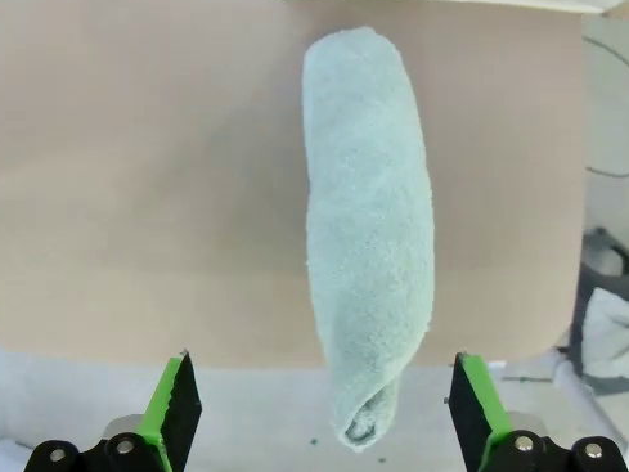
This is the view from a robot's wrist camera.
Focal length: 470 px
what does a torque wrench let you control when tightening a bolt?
how much torque is applied

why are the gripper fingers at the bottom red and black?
They aren't red and black, they're bright green and black.

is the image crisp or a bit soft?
It's a bit soft and low-res, though the main shapes are still clear.

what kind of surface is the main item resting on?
a plain tan tabletop

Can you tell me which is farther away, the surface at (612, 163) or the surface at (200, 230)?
the surface at (612, 163)

